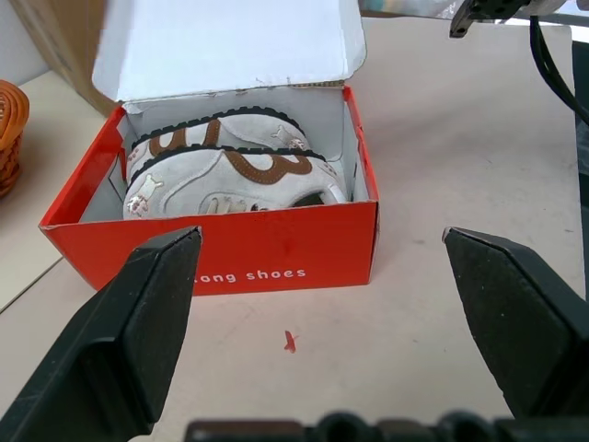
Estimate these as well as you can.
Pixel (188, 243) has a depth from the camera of 9.4 cm.
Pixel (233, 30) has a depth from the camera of 31.9 cm.
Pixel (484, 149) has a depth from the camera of 35.1 cm.
